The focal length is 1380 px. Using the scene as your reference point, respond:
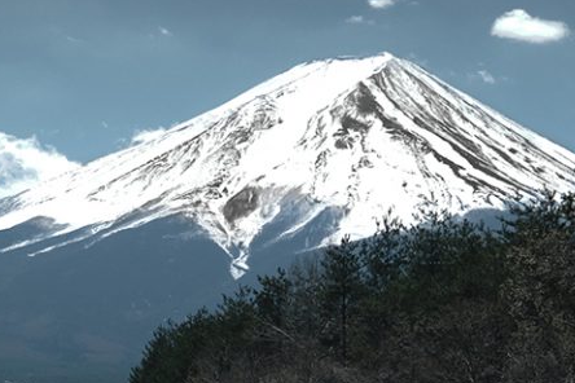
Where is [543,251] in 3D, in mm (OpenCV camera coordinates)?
(7602, 1794, 41222)

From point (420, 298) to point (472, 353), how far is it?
21.4 meters

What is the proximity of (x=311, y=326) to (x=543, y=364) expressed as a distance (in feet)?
107

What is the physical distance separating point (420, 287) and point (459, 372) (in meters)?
22.6

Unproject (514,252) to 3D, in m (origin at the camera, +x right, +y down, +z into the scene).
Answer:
(7.45, 2.02, 45.46)

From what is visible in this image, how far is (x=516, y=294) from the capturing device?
41.1 meters

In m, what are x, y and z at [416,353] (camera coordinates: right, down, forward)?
(4.68, 5.90, 50.07)

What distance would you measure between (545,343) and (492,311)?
313 inches

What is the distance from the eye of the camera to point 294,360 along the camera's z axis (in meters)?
63.2

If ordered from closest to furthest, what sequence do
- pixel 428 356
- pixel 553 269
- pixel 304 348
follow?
pixel 553 269
pixel 428 356
pixel 304 348

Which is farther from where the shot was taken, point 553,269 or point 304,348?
point 304,348

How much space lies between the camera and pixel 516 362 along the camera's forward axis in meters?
39.8

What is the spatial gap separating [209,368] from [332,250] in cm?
1188

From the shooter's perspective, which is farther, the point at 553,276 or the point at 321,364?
the point at 321,364

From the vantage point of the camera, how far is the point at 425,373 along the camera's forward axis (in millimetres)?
48333

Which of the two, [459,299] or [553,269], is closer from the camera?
[553,269]

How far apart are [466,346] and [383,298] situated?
27.0m

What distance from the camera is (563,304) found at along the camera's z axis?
145 ft

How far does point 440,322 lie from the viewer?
45444 mm

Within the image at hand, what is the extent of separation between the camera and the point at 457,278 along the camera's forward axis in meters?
60.1

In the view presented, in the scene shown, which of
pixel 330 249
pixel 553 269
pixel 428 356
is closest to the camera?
pixel 553 269

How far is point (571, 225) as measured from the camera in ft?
159

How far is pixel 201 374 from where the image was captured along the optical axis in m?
78.8
